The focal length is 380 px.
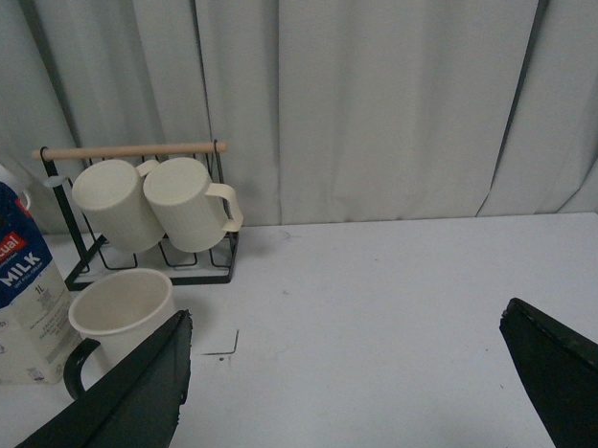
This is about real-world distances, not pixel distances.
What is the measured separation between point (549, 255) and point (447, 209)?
0.163 metres

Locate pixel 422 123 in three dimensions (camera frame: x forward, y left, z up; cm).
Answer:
(54.5, -17.6, 14.3)

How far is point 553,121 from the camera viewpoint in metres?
0.544

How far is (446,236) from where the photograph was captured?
23.77 inches

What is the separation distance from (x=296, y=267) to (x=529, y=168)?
39.7 cm

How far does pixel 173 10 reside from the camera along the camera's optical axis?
44.3cm

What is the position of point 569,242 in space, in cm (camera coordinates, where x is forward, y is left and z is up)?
(58.2, -41.8, -2.9)

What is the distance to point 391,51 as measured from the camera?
485 millimetres

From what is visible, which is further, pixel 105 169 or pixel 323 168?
pixel 323 168

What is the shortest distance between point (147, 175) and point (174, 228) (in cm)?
7.1

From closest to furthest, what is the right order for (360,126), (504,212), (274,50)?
1. (274,50)
2. (360,126)
3. (504,212)

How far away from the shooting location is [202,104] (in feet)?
1.668

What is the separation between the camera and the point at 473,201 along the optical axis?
63.1 centimetres

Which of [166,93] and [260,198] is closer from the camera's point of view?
[166,93]

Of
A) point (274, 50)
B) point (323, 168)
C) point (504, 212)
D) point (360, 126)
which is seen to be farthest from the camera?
point (504, 212)

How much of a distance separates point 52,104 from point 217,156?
0.243m

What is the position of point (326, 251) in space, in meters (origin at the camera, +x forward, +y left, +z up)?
(0.578, -0.041, -0.041)

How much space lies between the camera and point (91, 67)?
1.568 ft

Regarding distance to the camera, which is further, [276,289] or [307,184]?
[307,184]

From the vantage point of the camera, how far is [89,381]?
38.4 cm

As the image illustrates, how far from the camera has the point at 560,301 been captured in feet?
1.561

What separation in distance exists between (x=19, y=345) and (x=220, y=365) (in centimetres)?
19.0

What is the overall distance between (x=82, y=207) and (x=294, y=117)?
28.5 centimetres
